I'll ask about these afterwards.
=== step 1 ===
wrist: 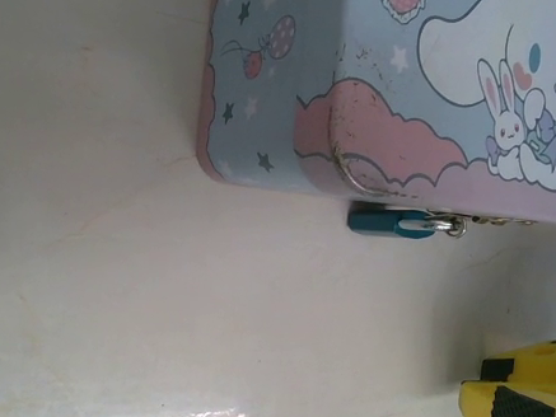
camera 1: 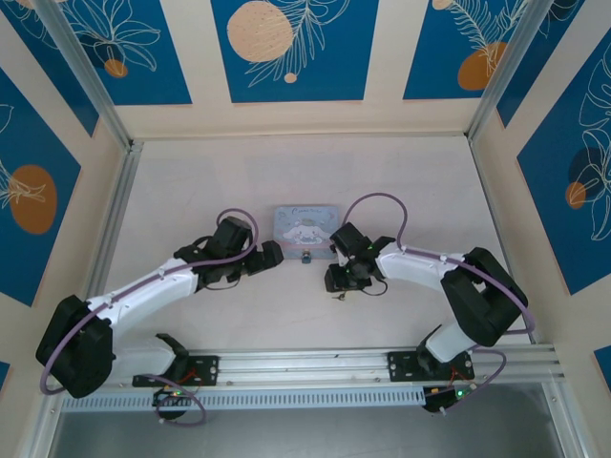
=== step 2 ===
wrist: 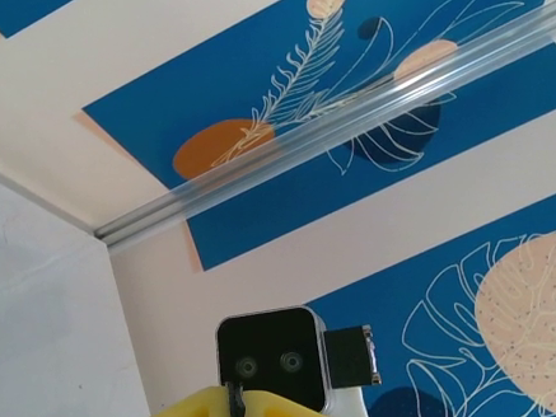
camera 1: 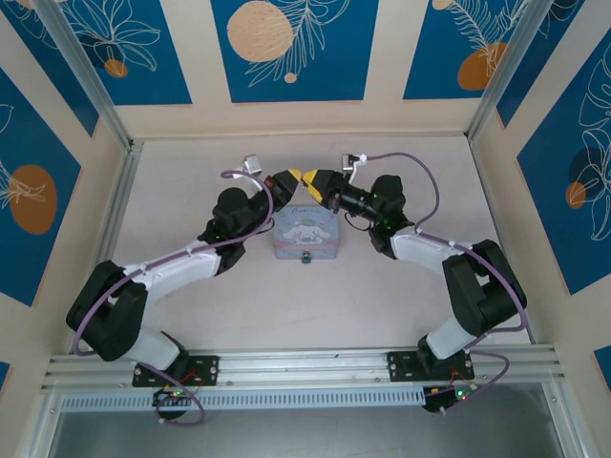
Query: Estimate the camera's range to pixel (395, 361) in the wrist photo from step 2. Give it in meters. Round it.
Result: Roughly 0.68 m.
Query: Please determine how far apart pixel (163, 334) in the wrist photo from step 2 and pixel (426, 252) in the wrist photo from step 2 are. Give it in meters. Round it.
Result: About 0.41 m apart.
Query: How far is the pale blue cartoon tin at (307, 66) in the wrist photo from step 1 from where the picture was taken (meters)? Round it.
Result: Maybe 0.12 m.
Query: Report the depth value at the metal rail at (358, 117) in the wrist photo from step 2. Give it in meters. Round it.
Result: Around 0.81 m.
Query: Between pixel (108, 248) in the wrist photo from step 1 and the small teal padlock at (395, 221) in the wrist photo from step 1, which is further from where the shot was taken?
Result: The small teal padlock at (395, 221) in the wrist photo from step 1.
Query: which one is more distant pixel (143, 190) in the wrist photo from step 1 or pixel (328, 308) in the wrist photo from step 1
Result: I think pixel (328, 308) in the wrist photo from step 1.
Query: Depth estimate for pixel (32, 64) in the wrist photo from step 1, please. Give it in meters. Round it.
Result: I'd estimate 0.14 m.
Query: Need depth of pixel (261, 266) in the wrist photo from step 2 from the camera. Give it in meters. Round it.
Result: I'd estimate 0.77 m.
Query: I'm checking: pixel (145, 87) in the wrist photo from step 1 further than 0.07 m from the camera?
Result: yep
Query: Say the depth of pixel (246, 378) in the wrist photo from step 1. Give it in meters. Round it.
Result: Somewhere near 0.19 m.
